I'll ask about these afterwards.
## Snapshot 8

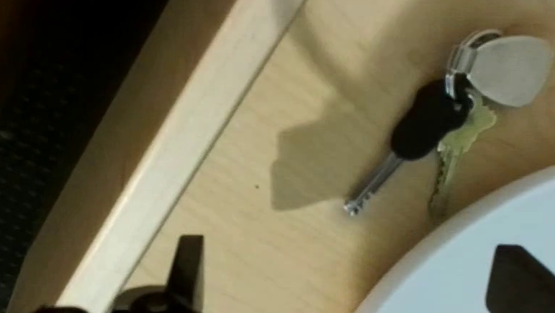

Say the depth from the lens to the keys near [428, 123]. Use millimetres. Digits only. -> 198
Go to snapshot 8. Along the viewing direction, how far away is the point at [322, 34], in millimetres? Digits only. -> 186
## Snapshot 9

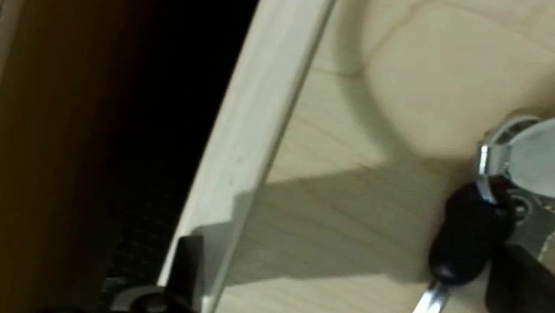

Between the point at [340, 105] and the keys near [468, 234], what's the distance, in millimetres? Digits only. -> 53
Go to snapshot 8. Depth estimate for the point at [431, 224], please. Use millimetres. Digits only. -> 225
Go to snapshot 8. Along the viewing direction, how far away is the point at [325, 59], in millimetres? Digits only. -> 189
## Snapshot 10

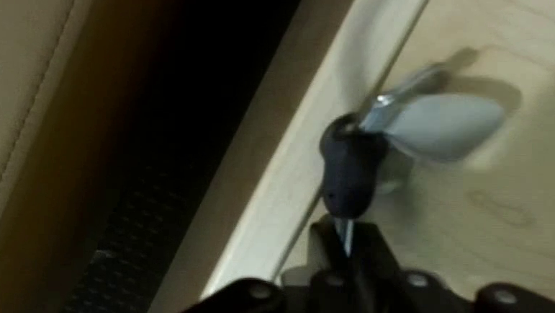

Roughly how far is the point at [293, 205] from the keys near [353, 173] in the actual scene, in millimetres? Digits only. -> 25
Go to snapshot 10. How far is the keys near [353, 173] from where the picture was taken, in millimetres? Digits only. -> 148
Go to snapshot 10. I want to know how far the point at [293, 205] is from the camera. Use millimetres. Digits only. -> 164
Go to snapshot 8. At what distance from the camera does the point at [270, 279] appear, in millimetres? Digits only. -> 217
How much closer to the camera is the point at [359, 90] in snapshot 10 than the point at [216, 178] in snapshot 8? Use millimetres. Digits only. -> 35
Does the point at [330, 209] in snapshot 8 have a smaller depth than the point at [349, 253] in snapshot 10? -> No.
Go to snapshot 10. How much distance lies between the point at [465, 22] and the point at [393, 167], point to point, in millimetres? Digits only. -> 48
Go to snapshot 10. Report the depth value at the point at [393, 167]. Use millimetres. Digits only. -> 168
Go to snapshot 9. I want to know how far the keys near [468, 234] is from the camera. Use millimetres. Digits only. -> 155
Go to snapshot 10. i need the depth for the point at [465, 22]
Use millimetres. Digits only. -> 163
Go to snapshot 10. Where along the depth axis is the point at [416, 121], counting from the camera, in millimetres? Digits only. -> 164
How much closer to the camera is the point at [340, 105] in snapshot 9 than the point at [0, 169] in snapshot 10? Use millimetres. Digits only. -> 42
